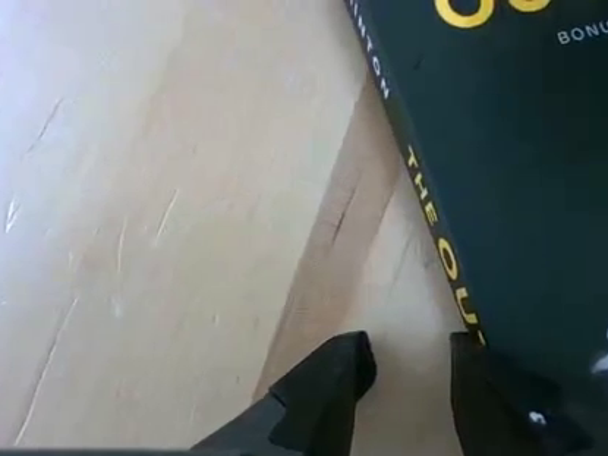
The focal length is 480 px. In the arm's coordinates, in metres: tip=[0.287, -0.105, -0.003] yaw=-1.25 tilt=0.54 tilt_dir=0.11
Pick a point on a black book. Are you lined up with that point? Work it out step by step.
Black book: pixel (607, 122)
Spot straight below the gripper: (402, 351)
Gap right in the picture ≈ 0.037 m
Gap up in the picture ≈ 0.046 m
Picture right, in the arm's axes = (cos(yaw), sin(yaw)) = (cos(-1.25), sin(-1.25)) = (0.315, -0.949)
Picture up, in the arm's axes = (-sin(yaw), cos(yaw)) = (0.949, 0.315)
Move = gap right · picture right + gap up · picture up = 0.037 · (0.315, -0.949) + 0.046 · (0.949, 0.315) = (0.055, -0.021) m
Goal = tip + move = (0.287, -0.105) + (0.055, -0.021) = (0.342, -0.126) m
Distance to move = √(0.055² + (-0.021)²) = 0.059 m
Lined up (within 0.02 m)? 0.059 ≥ 0.02, so no
